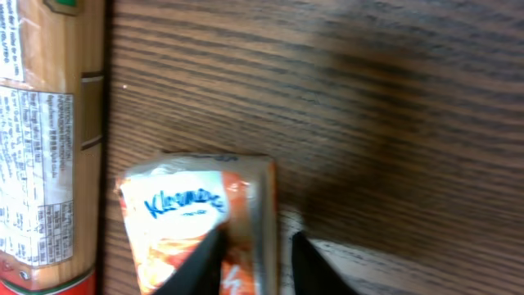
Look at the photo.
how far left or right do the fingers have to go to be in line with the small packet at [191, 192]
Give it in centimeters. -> Estimate: 2.3 cm to the left.
